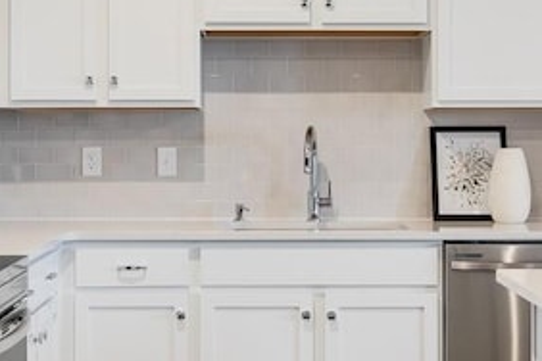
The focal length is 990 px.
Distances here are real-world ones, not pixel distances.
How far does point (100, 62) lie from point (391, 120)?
1.20 metres

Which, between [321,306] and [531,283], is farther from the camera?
[321,306]

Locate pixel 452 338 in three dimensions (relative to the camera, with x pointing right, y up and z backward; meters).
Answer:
(0.65, -0.56, -3.56)

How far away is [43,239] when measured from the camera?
10.9 feet

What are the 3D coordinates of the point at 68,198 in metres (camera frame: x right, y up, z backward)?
(-0.83, -0.07, -4.13)

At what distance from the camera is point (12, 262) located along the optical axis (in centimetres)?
281

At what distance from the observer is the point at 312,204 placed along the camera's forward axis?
3.91 m

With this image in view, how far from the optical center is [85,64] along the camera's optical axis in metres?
3.78

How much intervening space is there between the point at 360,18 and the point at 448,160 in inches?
28.7

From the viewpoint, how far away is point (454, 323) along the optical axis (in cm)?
355

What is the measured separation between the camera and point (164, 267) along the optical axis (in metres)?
3.59

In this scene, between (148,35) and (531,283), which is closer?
(531,283)

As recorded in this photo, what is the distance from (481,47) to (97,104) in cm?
148

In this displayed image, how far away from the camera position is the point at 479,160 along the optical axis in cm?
405

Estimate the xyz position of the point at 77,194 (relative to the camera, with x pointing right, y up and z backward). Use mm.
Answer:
(-794, -58, -4131)

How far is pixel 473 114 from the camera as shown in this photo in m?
4.08

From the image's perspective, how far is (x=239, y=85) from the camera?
4105 millimetres

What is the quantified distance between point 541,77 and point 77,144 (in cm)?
188

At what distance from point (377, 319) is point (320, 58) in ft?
3.74

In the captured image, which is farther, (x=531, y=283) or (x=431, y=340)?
(x=431, y=340)

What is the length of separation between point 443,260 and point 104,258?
3.97 ft
